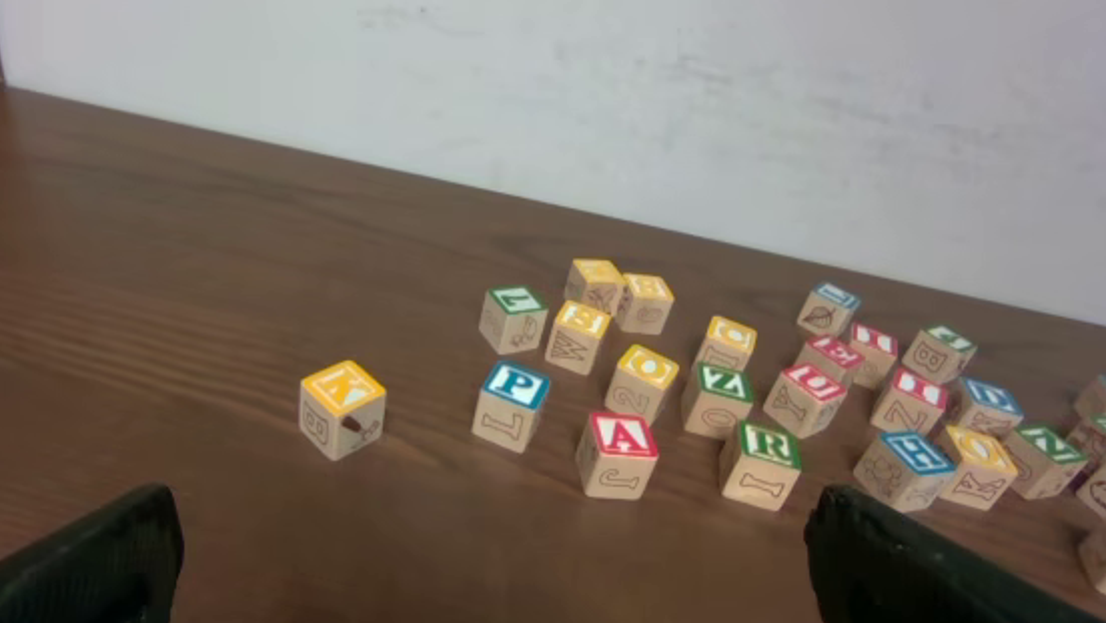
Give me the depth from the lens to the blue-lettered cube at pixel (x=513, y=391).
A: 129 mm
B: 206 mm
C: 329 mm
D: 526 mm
C: 329 mm
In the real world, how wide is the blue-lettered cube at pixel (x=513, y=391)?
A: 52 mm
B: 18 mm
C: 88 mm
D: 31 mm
D: 31 mm
